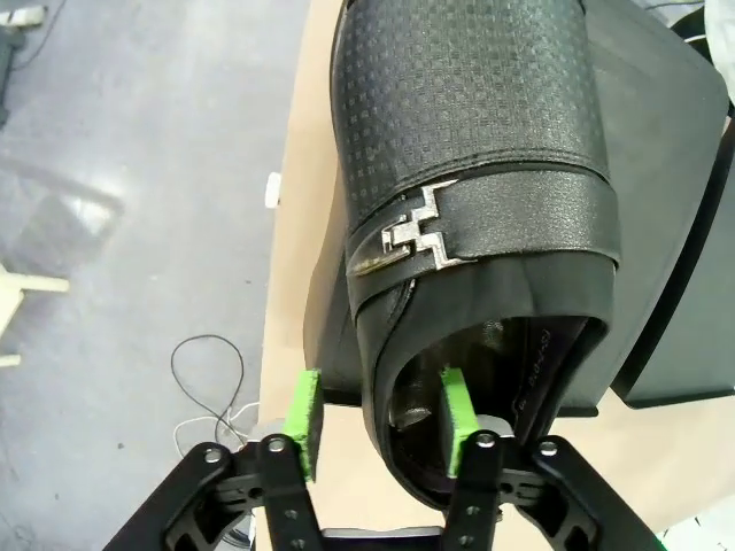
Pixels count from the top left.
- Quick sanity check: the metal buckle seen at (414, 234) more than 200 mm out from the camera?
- No.
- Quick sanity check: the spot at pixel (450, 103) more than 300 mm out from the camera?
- No.
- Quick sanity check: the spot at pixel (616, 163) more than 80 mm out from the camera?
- Yes.
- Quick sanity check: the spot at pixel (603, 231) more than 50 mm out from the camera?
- Yes.
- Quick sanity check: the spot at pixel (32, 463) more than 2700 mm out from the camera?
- No.
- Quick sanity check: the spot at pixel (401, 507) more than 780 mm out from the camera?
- No.
